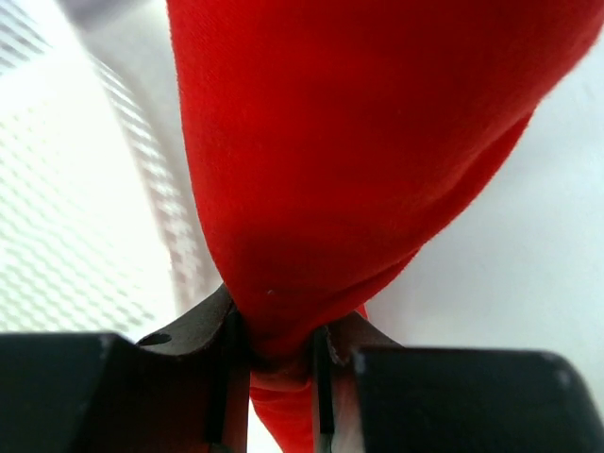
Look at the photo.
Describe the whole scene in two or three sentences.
Two black gripper fingers hold a bunched piece of plain red fabric, which fans out toward the top of the view. Behind it is a pale, smooth surface, and a blurry white container with a perforated pattern sits at the left.

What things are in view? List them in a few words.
Red fabric, black gripper fingers, white perforated container, pale surface

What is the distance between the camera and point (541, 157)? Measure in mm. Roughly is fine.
~204 mm

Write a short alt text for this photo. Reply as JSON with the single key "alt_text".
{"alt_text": "Black gripper fingers pinching a piece of red fabric above a pale surface, with a white perforated container at the left."}

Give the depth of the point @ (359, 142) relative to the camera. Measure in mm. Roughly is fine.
~69 mm

